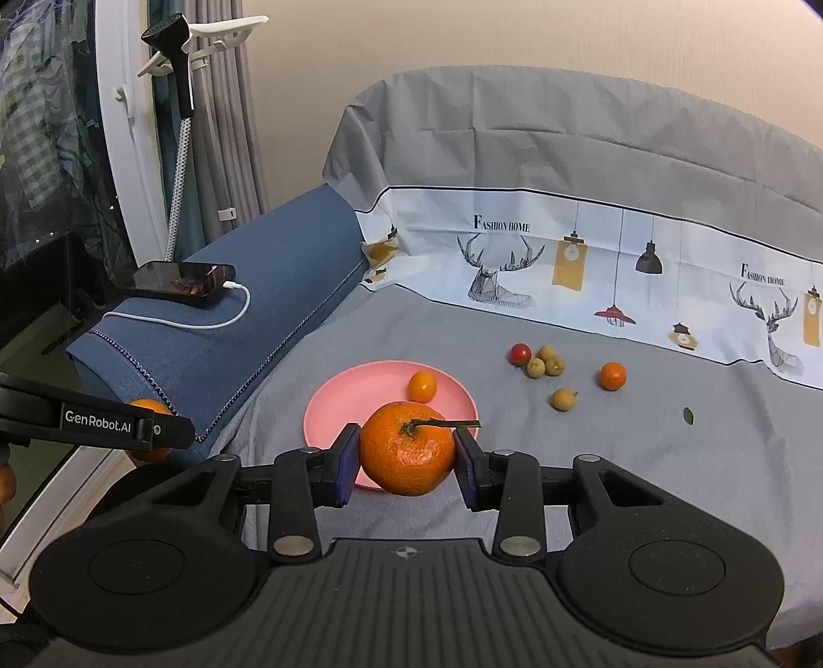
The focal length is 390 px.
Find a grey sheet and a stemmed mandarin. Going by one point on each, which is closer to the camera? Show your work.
Grey sheet: pixel (643, 462), depth ≈ 37.3 cm
Stemmed mandarin: pixel (406, 447), depth ≈ 12.3 cm
Compare the depths: 12.3 < 37.3
Closer to the camera: stemmed mandarin
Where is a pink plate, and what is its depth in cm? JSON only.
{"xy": [350, 395], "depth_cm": 47.7}
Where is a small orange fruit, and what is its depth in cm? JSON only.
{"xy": [612, 375], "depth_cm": 46.8}
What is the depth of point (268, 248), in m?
0.537
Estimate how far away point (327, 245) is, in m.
0.630
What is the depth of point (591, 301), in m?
0.653
